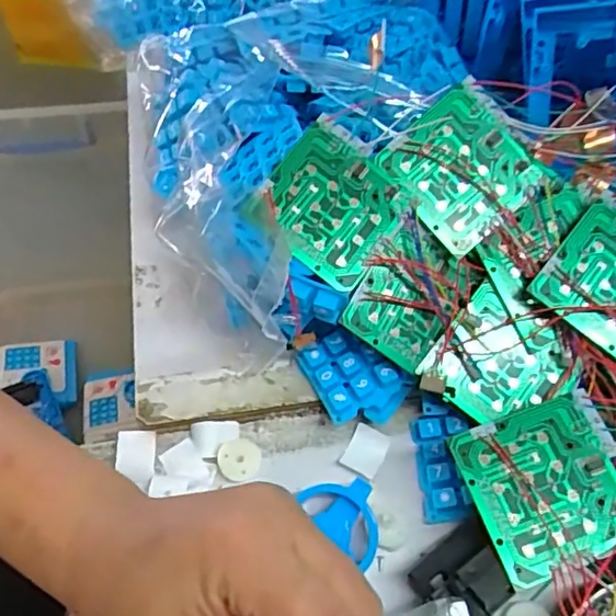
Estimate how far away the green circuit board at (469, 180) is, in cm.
34.5
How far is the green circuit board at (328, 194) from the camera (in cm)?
33.7
